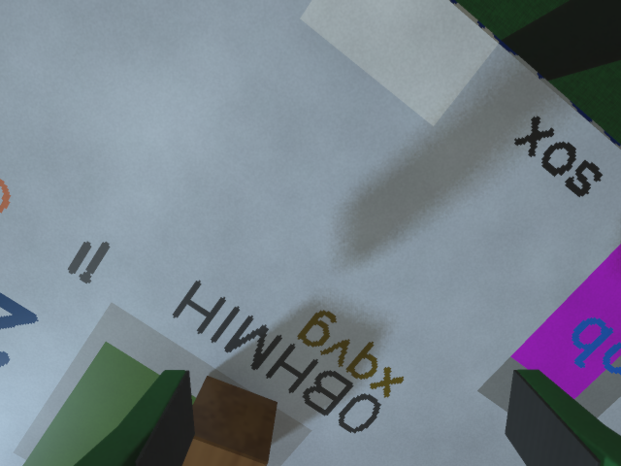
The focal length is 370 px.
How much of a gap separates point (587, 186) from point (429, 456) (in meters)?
0.108

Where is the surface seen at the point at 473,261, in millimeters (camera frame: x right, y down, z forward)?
(53, 9, 118)

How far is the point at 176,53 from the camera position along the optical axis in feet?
0.347

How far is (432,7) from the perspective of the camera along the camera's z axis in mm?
102

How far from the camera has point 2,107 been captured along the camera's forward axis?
110mm

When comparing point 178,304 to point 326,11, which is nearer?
point 326,11

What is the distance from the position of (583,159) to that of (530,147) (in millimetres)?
17

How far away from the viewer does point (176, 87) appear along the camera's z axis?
0.108 m

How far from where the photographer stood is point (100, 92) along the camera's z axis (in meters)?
0.108

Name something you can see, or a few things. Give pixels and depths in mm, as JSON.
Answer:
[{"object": "block", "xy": [230, 426], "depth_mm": 112}]

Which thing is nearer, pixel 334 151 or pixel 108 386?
pixel 334 151

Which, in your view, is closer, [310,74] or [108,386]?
[310,74]

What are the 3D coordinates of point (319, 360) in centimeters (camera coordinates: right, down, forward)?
(0.3, 4.5, 12.8)

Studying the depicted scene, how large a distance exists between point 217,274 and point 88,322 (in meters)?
0.049

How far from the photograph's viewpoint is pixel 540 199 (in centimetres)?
11.3

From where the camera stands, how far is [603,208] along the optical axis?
11.4 cm

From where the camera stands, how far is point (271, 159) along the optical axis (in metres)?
0.112
